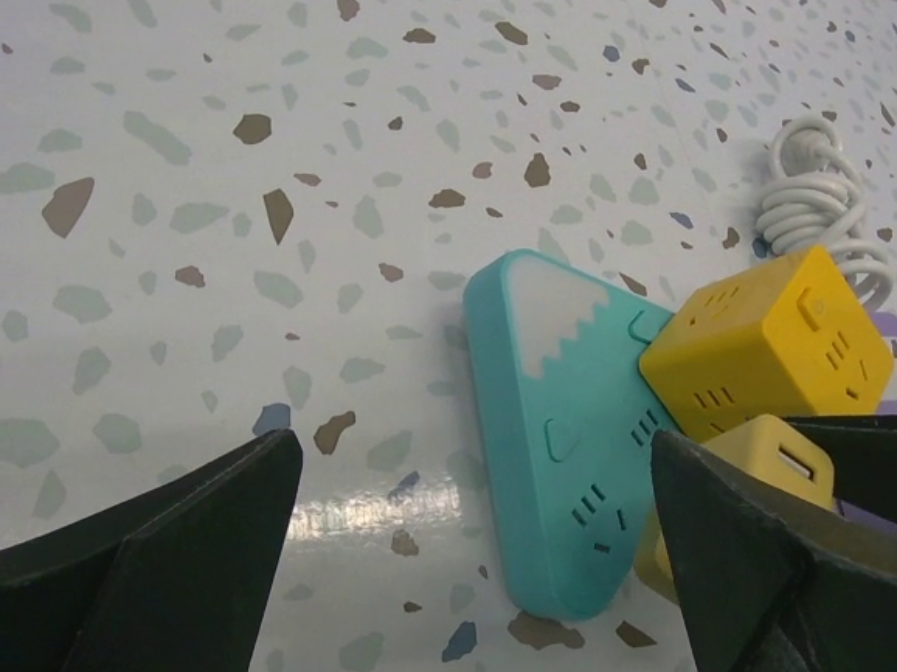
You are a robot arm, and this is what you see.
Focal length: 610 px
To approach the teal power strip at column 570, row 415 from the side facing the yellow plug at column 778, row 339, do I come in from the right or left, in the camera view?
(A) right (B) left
A
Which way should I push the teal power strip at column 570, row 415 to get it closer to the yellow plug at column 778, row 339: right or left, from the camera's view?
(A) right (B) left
A
